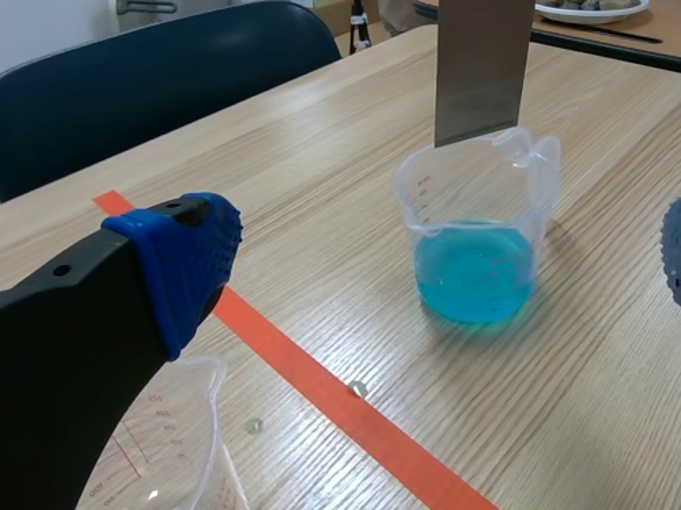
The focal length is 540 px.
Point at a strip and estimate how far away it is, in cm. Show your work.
Position in the image: (419, 469)
Opposite edges: (337, 426), (359, 399)
Apparent span = sqrt((359 - 337)^2 + (426 - 399)^2) = 35 px
Physical span ≈ 1.8 cm
Distance = focal length * physical span / apparent span = 540 * 1.8 / 35 = 27.8 cm
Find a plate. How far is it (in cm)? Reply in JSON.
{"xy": [575, 17], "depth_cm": 73.6}
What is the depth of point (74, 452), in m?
0.07
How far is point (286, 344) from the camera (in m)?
0.32
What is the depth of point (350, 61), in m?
0.70
